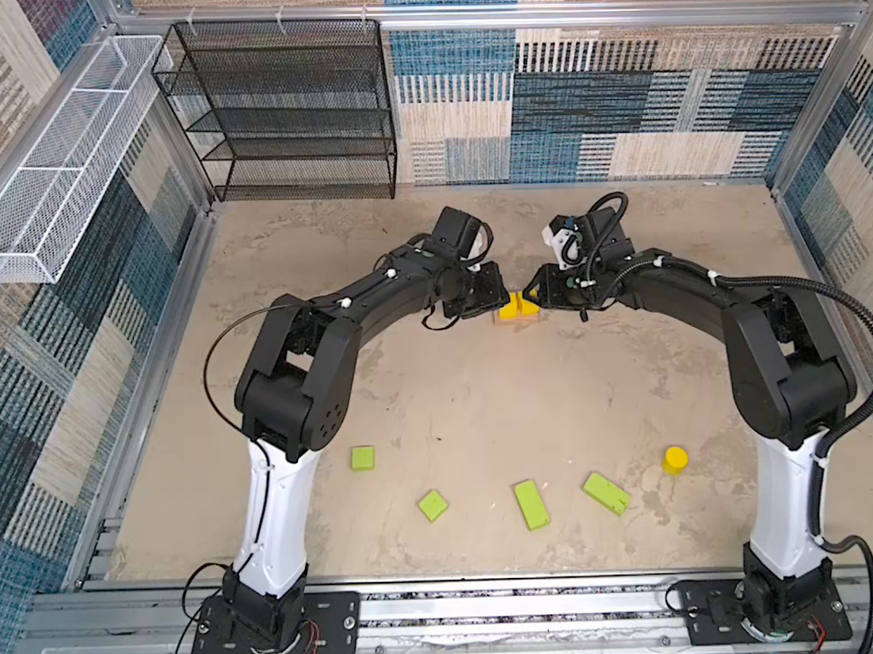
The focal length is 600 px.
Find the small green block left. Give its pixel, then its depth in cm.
(363, 458), 87.3 cm
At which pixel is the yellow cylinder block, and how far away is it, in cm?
(676, 458), 86.1 cm
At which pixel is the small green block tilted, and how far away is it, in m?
(432, 505), 0.834 m
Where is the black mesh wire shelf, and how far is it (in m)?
(270, 109), 1.122 m
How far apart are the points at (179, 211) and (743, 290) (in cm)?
104.0
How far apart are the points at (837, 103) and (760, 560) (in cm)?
80.5
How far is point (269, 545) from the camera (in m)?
0.611
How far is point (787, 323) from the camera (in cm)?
60.2
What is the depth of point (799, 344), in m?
0.602
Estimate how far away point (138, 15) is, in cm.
93.6
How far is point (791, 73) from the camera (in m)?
1.076
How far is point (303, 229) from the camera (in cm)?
117.6
